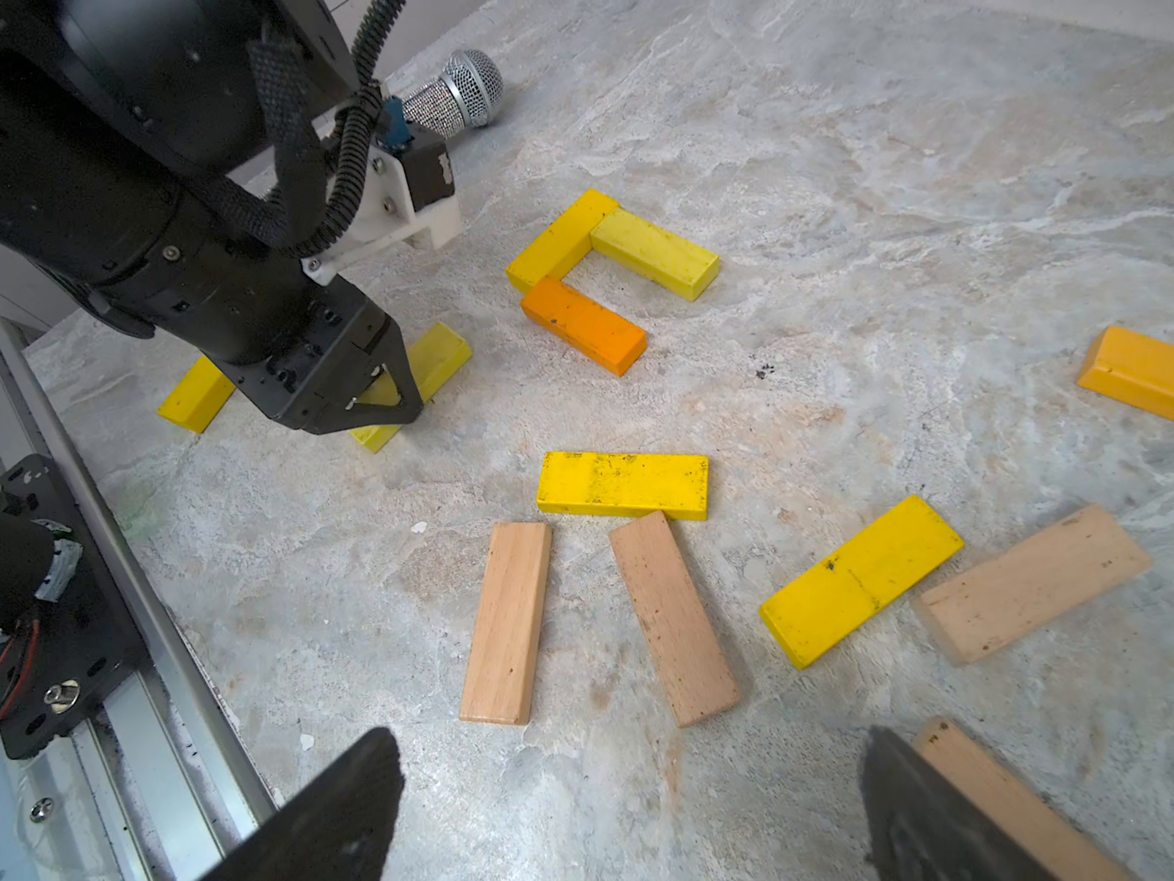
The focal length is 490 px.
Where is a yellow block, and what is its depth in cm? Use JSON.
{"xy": [623, 485], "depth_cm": 26.2}
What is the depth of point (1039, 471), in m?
0.244
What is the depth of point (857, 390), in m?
0.281
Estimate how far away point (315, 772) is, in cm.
23.8
